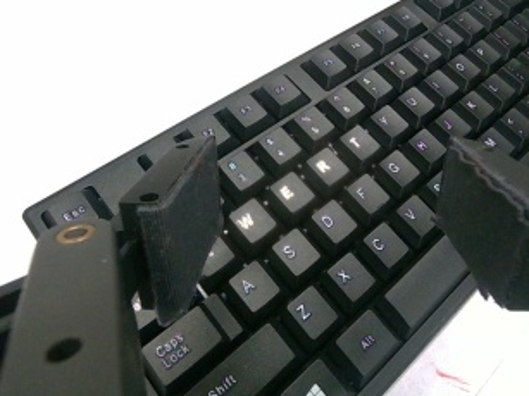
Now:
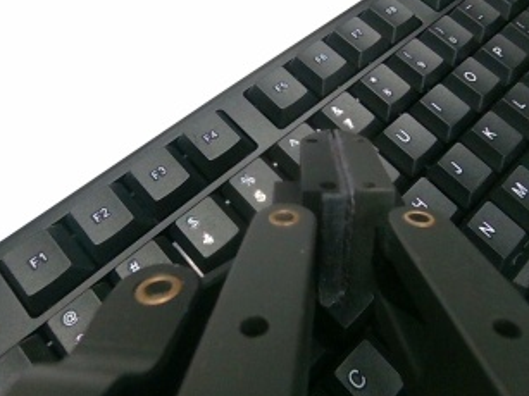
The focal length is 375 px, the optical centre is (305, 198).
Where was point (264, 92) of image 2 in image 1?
[316, 64]
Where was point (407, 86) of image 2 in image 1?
[415, 69]
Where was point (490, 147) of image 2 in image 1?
[471, 113]
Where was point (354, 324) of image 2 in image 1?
[376, 212]
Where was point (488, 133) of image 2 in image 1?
[470, 104]
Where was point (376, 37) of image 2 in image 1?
[395, 35]
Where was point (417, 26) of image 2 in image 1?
[424, 31]
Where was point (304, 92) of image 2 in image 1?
[344, 67]
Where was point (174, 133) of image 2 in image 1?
[255, 86]
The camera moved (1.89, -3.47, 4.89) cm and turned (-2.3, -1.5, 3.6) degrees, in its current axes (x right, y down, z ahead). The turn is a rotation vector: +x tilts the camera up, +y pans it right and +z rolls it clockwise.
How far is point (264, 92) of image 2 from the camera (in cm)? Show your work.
Same point in image 1: (316, 64)
Lens distortion: small
With the camera's turn undone = (316, 64) rotated by (2.3, 1.5, -3.6) degrees = (317, 46)
Disparity in x = 317 - 264 = 53 px
Pixels from centre = 317 - 305 = 12 px
Depth = (focal length × move right - pixels from centre × move ahead) / disparity = (375 × 1.89 - 12 × 4.89) / 53 = (708.75 - 58.68) / 53 = 650.07 / 53 = 12.3 cm
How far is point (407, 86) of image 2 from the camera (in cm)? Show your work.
Same point in image 1: (415, 69)
Lens distortion: small
With the camera's turn undone = (415, 69) rotated by (2.3, 1.5, -3.6) degrees = (418, 44)
Disparity in y = 44 - 86 = -42 px
Pixels from centre = 44 - 198 = -154 px
Depth = (focal length × move down - pixels from centre × move ahead) / disparity = (375 × (-3.47) - (-154) × 4.89) / (-42) = (-1301.25 - (-753.06)) / (-42) = -548.19 / (-42) = 13.1 cm
